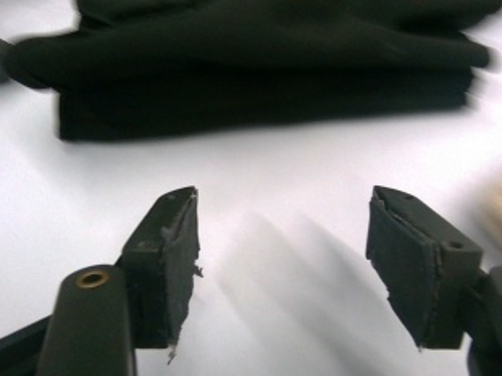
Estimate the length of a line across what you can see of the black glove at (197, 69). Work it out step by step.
Actual size ≈ 19.0 cm
Opposite edges: (8, 69), (470, 69)
Apparent size = 470 - 8 = 462 px
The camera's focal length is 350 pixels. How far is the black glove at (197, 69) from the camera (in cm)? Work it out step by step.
Distance from the camera = focal length · actual size / apparent size = 350 · 19.0 / 462 = 14.4 cm
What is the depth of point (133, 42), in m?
0.128
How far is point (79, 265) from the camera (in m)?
0.123
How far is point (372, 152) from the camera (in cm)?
14.1
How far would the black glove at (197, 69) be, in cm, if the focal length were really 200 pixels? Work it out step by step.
Distance from the camera = focal length · actual size / apparent size = 200 · 19.0 / 462 = 8.2 cm
